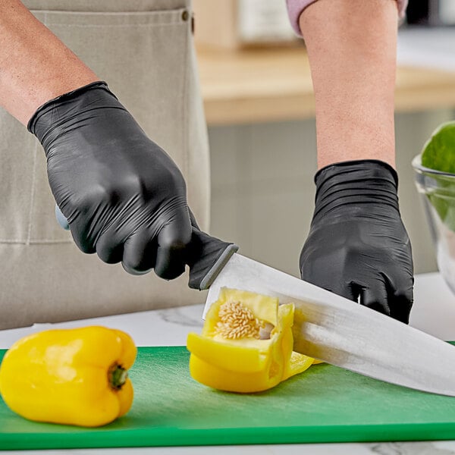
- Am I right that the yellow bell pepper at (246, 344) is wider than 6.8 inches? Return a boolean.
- false
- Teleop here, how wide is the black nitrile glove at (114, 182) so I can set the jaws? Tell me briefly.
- To grasp the black nitrile glove at (114, 182), the gripper must open about 3.4 inches.
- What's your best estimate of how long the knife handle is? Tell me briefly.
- End to end, the knife handle spans about 5.2 inches.
